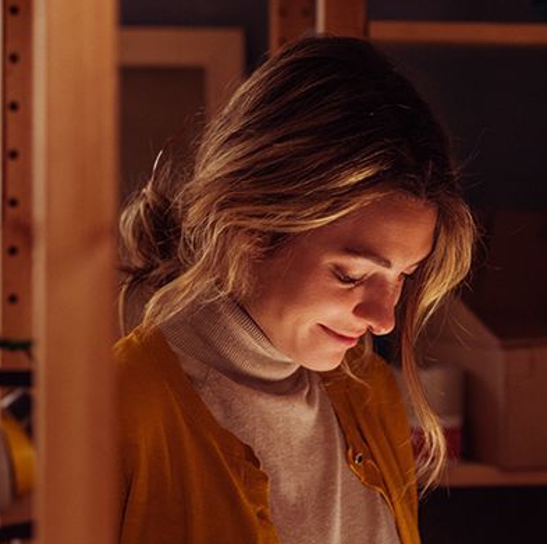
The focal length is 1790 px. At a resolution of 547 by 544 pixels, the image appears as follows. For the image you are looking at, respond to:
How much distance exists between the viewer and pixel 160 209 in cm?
180

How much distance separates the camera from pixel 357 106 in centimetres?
165

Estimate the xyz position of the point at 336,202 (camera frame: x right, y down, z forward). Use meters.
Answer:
(0.06, -0.06, 1.61)

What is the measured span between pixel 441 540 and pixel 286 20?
1013 mm

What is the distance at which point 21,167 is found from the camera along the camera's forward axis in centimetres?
126

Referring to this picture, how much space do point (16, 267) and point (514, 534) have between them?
2.07m

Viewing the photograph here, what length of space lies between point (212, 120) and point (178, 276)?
158 millimetres

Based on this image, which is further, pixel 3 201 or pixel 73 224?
pixel 3 201

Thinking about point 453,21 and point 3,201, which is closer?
point 3,201

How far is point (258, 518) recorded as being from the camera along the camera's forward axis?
5.19ft

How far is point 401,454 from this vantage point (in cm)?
181

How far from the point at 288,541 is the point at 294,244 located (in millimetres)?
275

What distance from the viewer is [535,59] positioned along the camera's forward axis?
3.18 metres

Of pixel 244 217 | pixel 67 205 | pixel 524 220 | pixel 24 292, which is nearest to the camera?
pixel 67 205

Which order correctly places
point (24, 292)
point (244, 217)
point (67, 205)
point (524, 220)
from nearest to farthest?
point (67, 205) → point (24, 292) → point (244, 217) → point (524, 220)

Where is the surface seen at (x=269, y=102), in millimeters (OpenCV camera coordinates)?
(-4, -157, 1659)

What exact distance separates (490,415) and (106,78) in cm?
175

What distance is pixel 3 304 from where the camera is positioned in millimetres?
1240

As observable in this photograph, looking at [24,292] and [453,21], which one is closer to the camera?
[24,292]

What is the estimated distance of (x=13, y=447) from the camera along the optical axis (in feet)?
3.74

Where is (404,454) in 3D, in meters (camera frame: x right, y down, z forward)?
(0.13, 0.19, 1.81)

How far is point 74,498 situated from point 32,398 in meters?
0.20

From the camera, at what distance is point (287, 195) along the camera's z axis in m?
1.61
